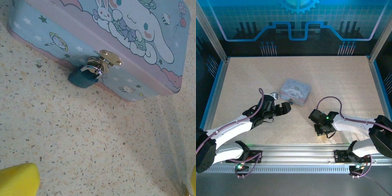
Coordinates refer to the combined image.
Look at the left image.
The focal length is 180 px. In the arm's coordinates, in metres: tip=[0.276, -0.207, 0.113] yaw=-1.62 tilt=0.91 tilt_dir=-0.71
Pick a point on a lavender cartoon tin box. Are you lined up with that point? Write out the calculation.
Lavender cartoon tin box: pixel (103, 32)
Going straight down, the gripper lands at: (50, 159)
Error right in the picture: about 0.008 m
Error up in the picture: about 0.102 m
Picture right, in the arm's axes = (cos(yaw), sin(yaw)) = (cos(-1.62), sin(-1.62)) = (-0.049, -0.999)
Picture up, in the arm's axes = (-sin(yaw), cos(yaw)) = (0.999, -0.049)
Move = error right * picture right + error up * picture up = 0.008 * (-0.049, -0.999) + 0.102 * (0.999, -0.049) = (0.102, -0.013) m
Goal = tip + move = (0.276, -0.207) + (0.102, -0.013) = (0.378, -0.220) m
Length of the move = sqrt(0.102^2 + (-0.013)^2) = 0.103 m
Lined up (within 0.02 m)? 0.103 >= 0.02, so no
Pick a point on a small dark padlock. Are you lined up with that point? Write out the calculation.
Small dark padlock: pixel (84, 77)
Going straight down, the gripper lands at: (50, 159)
Error right in the picture: about 0.019 m
Error up in the picture: about 0.082 m
Picture right, in the arm's axes = (cos(yaw), sin(yaw)) = (cos(-1.62), sin(-1.62)) = (-0.049, -0.999)
Picture up, in the arm's axes = (-sin(yaw), cos(yaw)) = (0.999, -0.049)
Move = error right * picture right + error up * picture up = 0.019 * (-0.049, -0.999) + 0.082 * (0.999, -0.049) = (0.081, -0.023) m
Goal = tip + move = (0.276, -0.207) + (0.081, -0.023) = (0.357, -0.230) m
Length of the move = sqrt(0.081^2 + (-0.023)^2) = 0.084 m
Lined up (within 0.02 m)? 0.084 >= 0.02, so no
